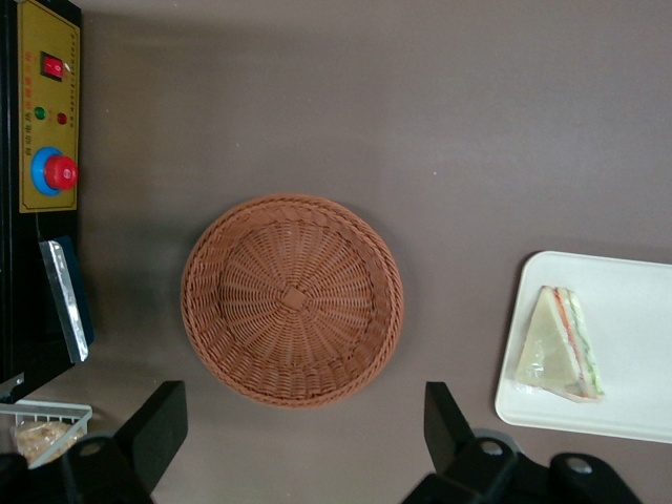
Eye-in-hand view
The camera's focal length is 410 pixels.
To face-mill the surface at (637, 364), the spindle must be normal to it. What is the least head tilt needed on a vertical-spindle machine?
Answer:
approx. 0°
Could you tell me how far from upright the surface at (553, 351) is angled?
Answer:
approx. 14°
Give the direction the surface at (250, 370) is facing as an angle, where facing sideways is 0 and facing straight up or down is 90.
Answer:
approx. 36°
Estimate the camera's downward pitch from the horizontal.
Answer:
approx. 79°
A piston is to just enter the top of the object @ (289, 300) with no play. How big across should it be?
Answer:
approx. 0.273 m
